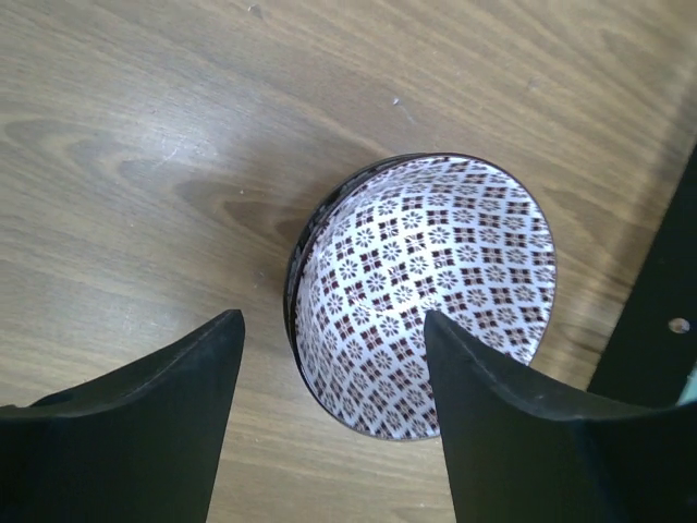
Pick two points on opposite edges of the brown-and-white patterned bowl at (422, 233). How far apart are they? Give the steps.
Physical size ~ 11.3 cm
Edges: (303, 376), (532, 198)
Size in pixels = sqrt((532 - 303)**2 + (376 - 198)**2) = 290 px
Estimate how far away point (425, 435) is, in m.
0.176
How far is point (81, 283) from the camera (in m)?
0.198
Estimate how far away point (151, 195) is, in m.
0.199
